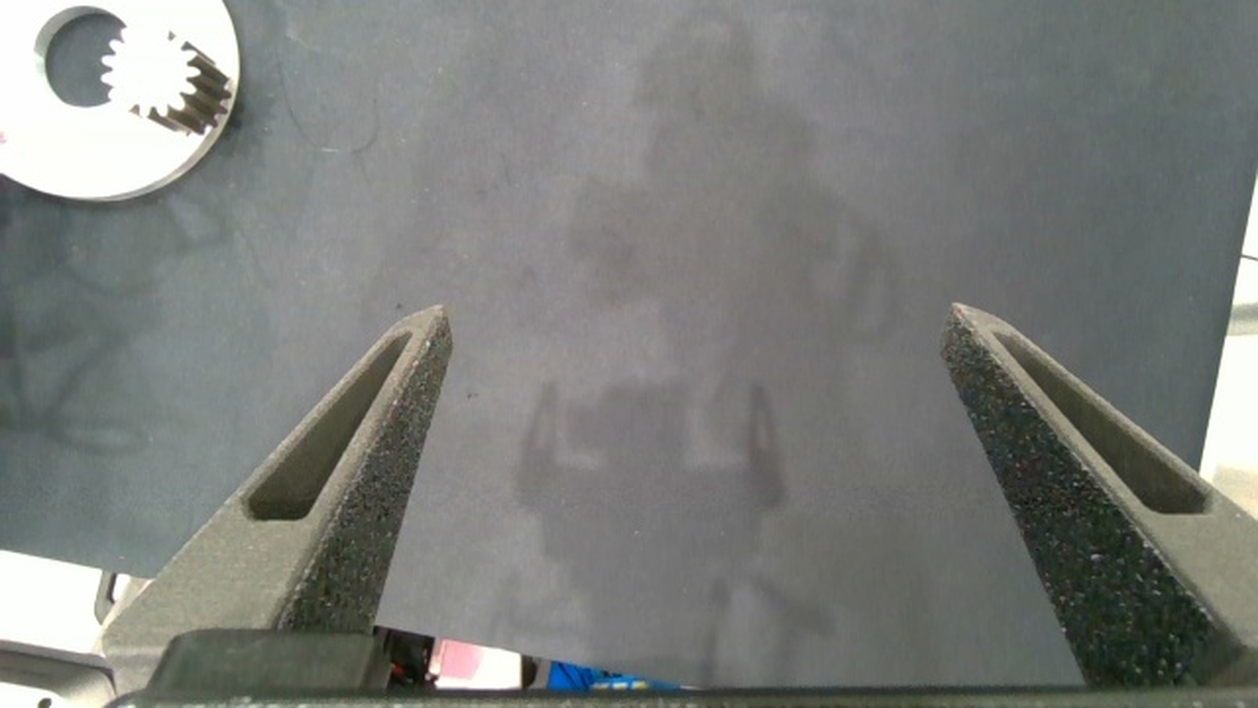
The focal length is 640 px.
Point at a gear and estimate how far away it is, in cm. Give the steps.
Position in the image: (168, 81)
Opposite edges: (148, 118), (186, 43)
Apparent span = √((186 − 148)² + (118 − 43)²) = 84 px
Physical span ≈ 3.8 cm
Distance = focal length × physical span / apparent span = 640 × 3.8 / 84 = 29.0 cm
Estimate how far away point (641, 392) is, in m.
0.324
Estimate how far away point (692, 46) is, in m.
0.329
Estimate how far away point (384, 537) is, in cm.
9.5
